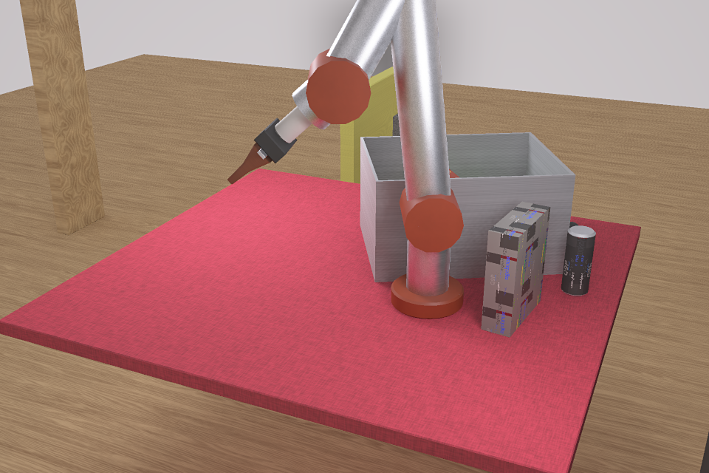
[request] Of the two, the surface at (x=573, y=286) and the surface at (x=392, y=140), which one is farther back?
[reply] surface at (x=392, y=140)
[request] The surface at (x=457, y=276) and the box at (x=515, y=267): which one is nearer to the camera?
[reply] box at (x=515, y=267)
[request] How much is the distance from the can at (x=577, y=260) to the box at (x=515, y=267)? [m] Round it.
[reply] 0.2
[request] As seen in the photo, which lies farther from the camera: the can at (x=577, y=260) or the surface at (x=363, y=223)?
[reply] surface at (x=363, y=223)
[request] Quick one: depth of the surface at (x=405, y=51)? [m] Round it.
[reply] 1.3
